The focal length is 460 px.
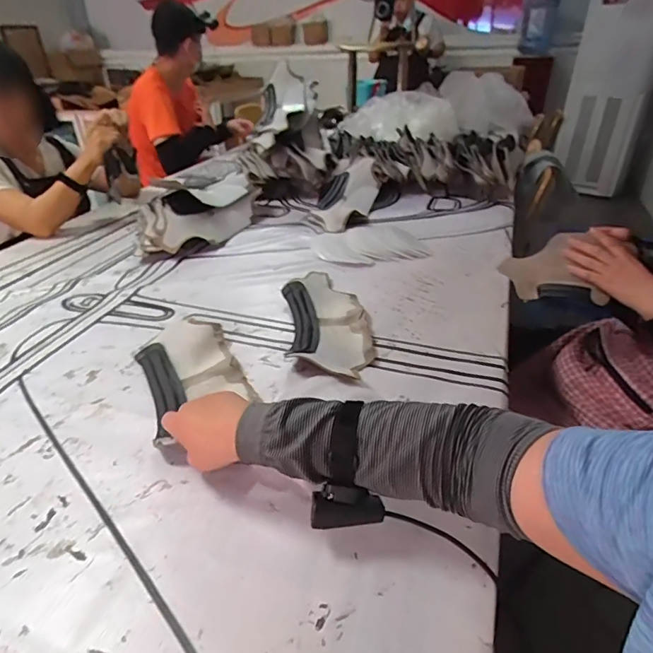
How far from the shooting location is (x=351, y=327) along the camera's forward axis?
31.60 inches

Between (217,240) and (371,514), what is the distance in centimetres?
90.4

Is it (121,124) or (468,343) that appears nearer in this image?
(468,343)

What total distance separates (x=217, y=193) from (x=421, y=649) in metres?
1.107

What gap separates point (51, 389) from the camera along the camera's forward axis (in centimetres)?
69.3

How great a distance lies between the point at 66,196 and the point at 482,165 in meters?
1.225

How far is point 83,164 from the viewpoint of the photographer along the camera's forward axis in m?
1.261

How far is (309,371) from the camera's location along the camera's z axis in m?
0.715

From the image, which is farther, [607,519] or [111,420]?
[111,420]

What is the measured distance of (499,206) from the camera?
142.2 cm

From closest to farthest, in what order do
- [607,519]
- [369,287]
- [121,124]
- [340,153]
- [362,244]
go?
[607,519] < [369,287] < [362,244] < [121,124] < [340,153]

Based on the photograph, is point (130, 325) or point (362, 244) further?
point (362, 244)

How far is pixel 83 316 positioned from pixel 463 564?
783mm

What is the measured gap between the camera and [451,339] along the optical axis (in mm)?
769

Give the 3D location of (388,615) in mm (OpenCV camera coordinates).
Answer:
(55, 256, 408)

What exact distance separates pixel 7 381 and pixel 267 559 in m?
0.538

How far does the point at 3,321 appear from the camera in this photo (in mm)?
876

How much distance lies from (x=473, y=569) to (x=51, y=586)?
1.317 feet

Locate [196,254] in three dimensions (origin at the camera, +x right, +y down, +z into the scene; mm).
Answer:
(-311, -174, 1106)

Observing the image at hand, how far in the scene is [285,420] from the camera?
45.5 centimetres

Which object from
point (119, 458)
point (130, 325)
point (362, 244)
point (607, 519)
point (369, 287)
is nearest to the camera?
point (607, 519)

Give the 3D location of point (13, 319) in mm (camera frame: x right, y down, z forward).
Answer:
(-597, -13, 880)

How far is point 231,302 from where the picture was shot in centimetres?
92.0
